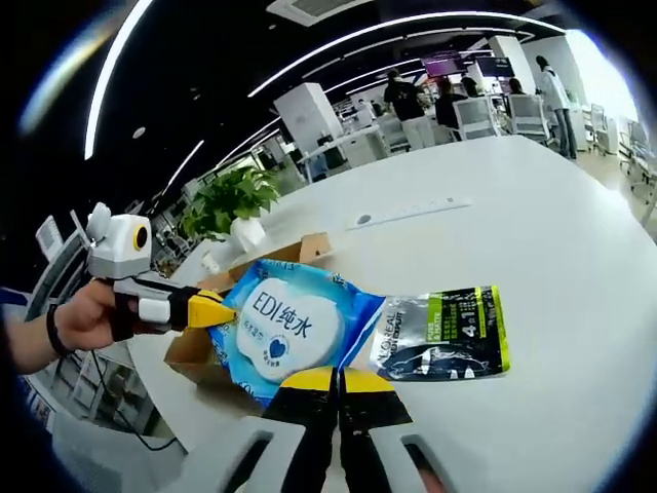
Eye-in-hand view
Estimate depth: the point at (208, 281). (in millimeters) 464 millimeters.
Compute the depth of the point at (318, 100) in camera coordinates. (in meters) 4.29 meters.
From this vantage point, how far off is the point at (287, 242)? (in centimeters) 63 centimeters.
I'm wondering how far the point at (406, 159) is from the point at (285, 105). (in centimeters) 525 centimeters.
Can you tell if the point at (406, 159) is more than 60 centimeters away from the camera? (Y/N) Y.
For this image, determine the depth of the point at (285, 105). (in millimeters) 4289 millimeters.
